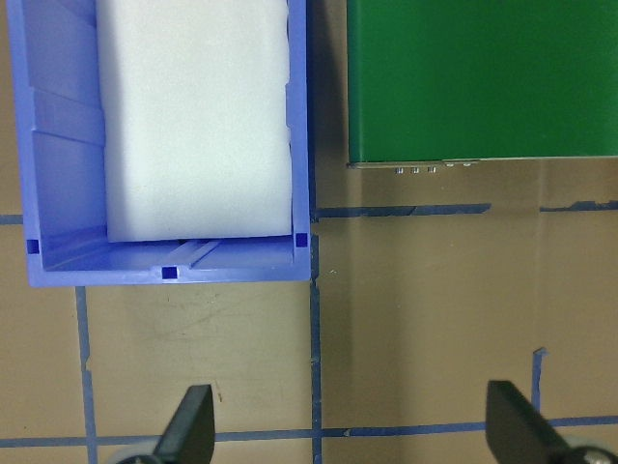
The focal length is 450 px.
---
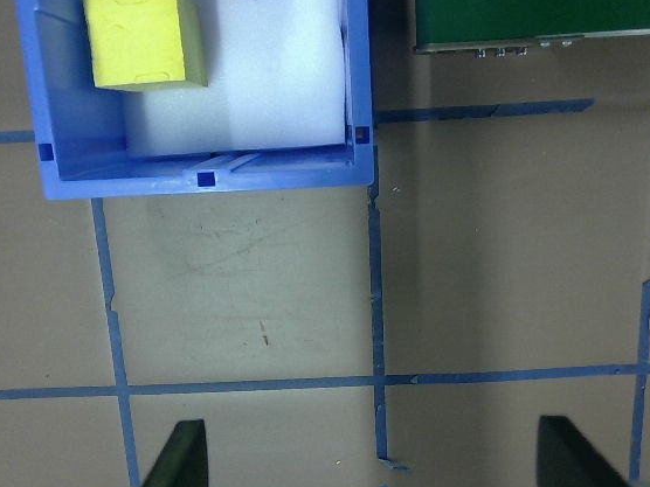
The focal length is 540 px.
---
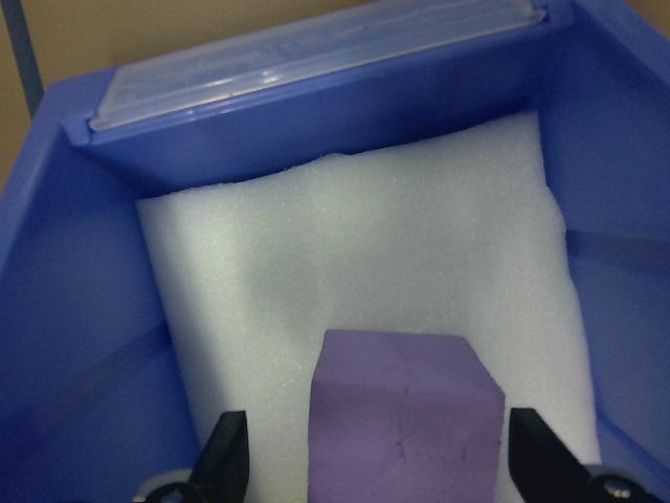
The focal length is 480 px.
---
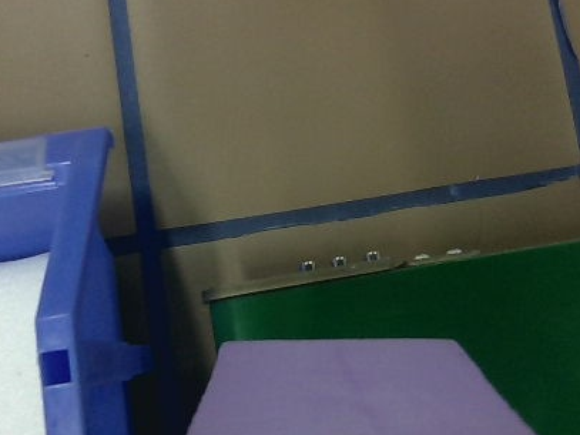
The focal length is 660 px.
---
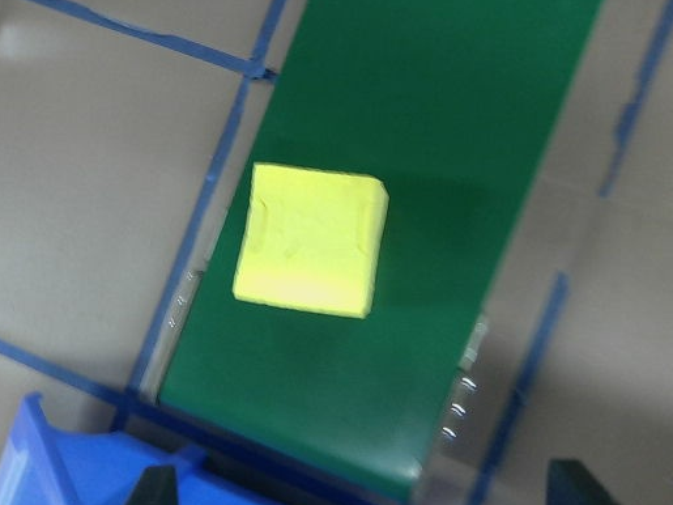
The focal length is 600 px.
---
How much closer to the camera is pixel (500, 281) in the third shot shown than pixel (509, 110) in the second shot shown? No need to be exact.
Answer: 24 cm.
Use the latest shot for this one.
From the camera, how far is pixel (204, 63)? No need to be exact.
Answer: Approximately 40 cm.
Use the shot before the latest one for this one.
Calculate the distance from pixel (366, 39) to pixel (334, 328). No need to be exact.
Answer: Approximately 15 cm.
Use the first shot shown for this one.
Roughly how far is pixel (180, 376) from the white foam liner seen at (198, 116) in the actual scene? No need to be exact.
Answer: Approximately 27 cm.
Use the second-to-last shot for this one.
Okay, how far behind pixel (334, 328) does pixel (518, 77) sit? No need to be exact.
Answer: Approximately 7 cm.
